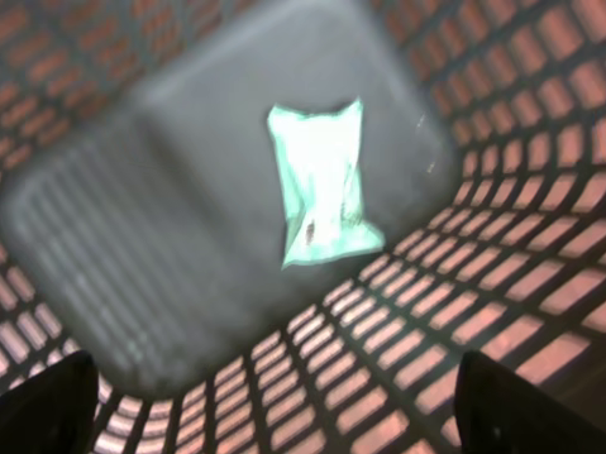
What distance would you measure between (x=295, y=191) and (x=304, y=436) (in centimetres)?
19.9

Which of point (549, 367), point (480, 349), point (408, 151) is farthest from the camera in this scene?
point (408, 151)

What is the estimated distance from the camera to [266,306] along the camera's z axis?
1.164 feet

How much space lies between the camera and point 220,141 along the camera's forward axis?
347 mm

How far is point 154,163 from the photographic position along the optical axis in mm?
338

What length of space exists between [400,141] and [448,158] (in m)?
0.045

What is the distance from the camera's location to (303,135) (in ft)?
1.162

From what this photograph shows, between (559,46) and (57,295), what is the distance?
39.1 centimetres

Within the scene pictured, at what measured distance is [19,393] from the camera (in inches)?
2.62

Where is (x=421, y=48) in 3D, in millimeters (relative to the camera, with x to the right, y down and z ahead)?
(92, -140, 329)

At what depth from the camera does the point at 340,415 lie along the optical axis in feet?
0.695

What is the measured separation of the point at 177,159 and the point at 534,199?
266mm

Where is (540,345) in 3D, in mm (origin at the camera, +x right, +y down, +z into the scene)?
(99, 50, 178)

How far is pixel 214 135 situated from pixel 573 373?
0.947 ft

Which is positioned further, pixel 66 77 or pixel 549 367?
pixel 66 77

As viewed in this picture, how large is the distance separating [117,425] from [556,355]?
28.3cm

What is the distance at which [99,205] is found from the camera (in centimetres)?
33.1

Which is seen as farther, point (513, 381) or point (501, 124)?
point (501, 124)

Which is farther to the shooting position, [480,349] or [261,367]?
[261,367]

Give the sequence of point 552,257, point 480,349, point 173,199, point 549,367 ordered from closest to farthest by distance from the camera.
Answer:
1. point 549,367
2. point 480,349
3. point 552,257
4. point 173,199

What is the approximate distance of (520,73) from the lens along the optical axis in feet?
0.898

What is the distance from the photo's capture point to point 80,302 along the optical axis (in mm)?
330

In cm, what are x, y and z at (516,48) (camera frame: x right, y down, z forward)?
(13.2, -11.1, 26.6)
